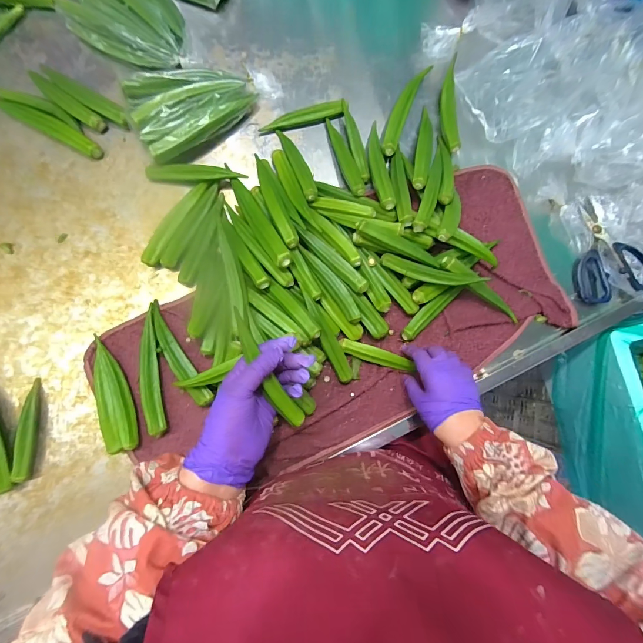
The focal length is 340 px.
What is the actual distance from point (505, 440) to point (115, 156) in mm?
615

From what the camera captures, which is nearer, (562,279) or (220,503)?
(220,503)

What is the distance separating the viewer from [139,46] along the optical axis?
0.46m

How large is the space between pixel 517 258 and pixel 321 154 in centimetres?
32.7

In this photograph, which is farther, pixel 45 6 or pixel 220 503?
pixel 45 6

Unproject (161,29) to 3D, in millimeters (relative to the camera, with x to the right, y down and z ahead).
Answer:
(-219, -399, 460)

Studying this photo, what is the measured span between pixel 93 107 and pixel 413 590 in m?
0.64

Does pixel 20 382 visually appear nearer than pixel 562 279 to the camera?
Yes

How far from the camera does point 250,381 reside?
31.0cm

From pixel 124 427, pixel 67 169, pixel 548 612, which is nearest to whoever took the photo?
pixel 548 612

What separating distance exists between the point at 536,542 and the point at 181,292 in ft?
1.58

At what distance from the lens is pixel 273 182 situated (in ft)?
1.47

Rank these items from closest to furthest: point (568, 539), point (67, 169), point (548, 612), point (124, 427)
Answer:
1. point (548, 612)
2. point (568, 539)
3. point (124, 427)
4. point (67, 169)

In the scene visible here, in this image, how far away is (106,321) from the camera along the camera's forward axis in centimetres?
44.6

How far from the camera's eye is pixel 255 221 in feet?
1.46

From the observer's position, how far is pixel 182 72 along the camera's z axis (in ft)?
1.47

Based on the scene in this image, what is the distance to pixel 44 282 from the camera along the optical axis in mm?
445

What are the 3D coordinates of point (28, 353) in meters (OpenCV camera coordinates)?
(-0.379, 0.041, 0.435)

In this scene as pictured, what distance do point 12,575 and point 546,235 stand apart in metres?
0.85

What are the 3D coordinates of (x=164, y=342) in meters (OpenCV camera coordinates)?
(-0.201, 0.027, 0.431)

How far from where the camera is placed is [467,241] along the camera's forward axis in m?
0.45

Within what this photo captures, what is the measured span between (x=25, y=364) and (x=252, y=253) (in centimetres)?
32.5

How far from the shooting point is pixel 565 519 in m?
0.31
